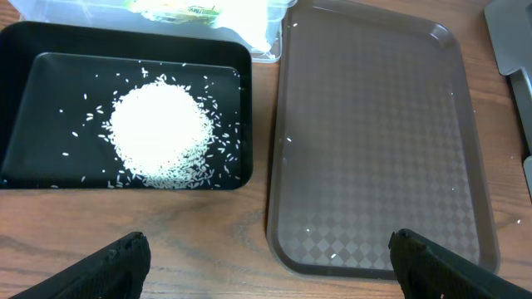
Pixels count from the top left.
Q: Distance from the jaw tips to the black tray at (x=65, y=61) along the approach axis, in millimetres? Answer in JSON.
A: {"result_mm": 271}
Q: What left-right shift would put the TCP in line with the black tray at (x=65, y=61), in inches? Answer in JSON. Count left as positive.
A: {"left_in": 9.8}
